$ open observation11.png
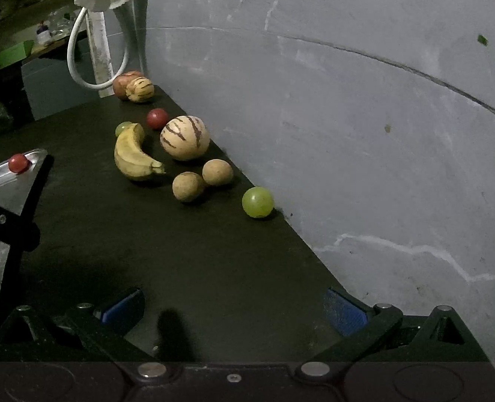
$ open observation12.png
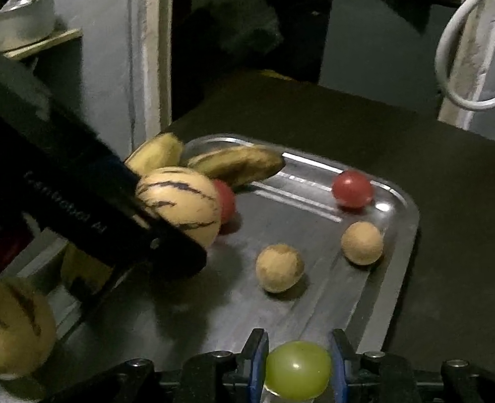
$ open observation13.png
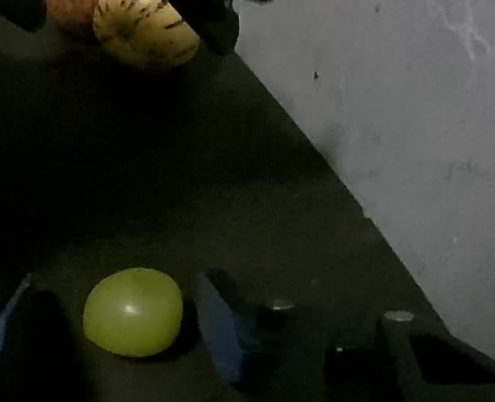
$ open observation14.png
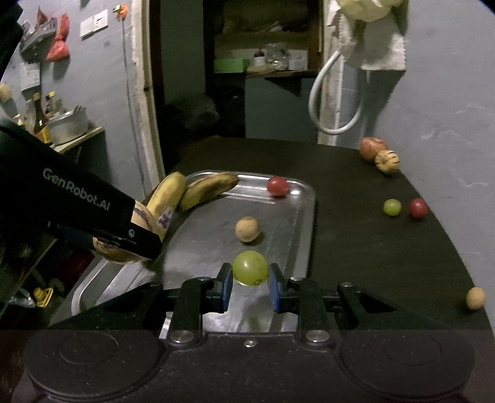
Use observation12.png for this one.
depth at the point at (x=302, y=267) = 0.215 metres
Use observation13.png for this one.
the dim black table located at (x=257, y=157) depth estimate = 0.236 metres
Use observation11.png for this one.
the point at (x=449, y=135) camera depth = 0.092 metres
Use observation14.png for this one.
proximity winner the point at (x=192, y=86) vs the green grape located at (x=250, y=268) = the green grape located at (x=250, y=268)
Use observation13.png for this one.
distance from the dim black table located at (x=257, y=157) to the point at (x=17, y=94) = 0.120 metres
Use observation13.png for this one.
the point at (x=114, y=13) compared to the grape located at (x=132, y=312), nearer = the grape located at (x=132, y=312)
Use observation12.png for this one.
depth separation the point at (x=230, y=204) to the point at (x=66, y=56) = 0.711 metres
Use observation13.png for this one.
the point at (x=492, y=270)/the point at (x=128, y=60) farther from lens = the point at (x=128, y=60)
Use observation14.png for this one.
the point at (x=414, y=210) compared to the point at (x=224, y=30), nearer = the point at (x=414, y=210)
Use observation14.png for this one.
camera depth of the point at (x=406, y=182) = 0.393 metres
